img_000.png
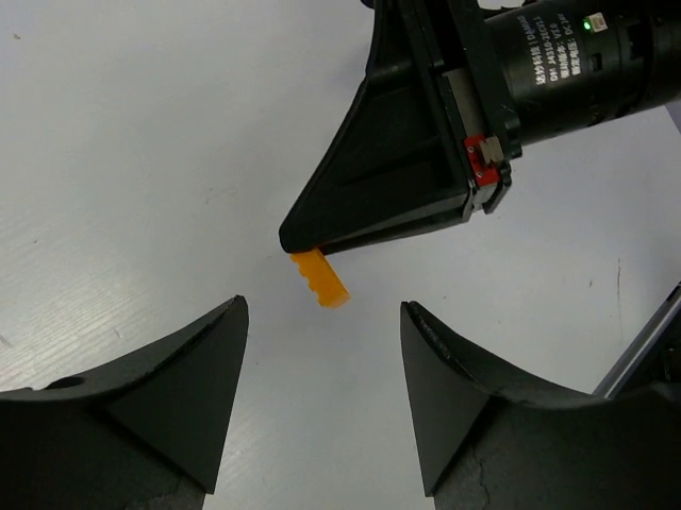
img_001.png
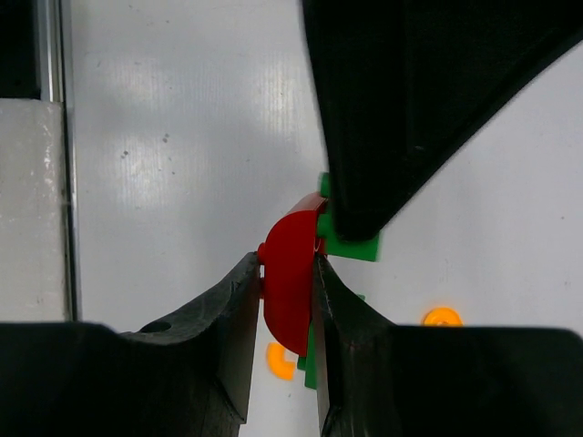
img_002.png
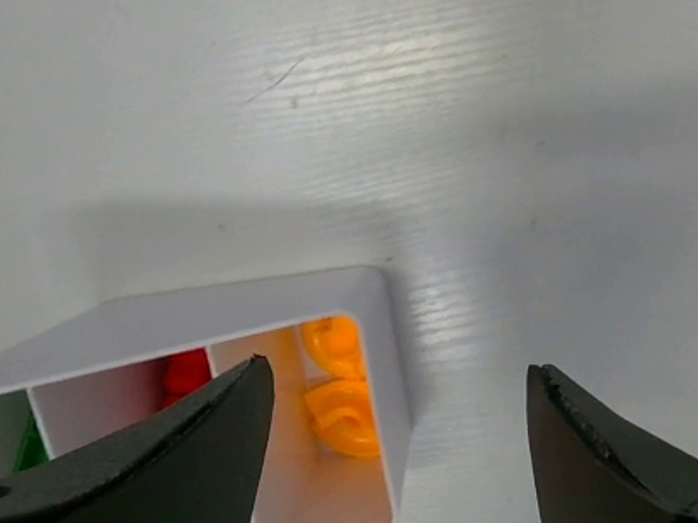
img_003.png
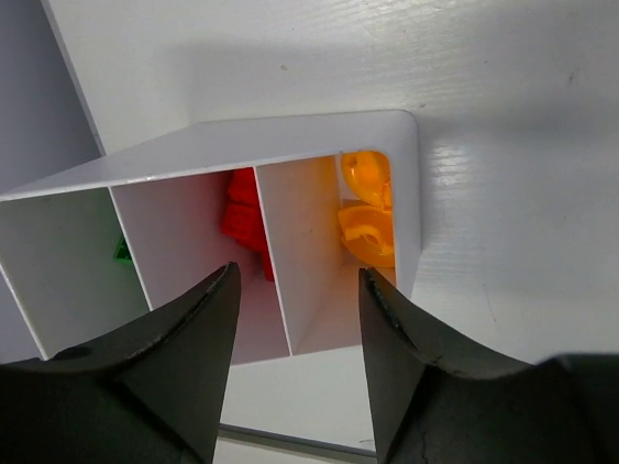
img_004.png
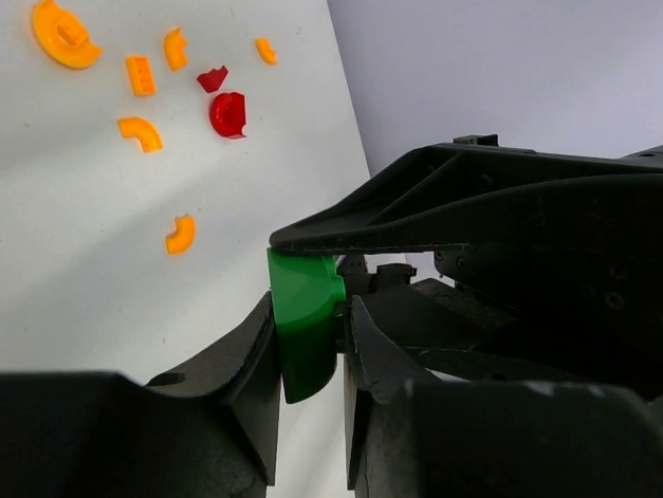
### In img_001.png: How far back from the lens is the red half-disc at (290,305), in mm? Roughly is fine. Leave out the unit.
140

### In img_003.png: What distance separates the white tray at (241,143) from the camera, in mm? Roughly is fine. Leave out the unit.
194

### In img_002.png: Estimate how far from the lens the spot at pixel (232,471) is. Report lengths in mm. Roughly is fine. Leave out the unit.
124

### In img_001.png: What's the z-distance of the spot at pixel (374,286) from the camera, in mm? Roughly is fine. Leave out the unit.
391

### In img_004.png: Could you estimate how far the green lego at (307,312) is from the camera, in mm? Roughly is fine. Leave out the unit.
124

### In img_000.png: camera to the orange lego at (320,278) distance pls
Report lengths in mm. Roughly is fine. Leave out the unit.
187

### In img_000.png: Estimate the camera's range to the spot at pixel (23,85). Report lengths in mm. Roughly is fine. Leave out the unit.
289

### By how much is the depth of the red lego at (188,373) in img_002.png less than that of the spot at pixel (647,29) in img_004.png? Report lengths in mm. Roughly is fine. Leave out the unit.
286

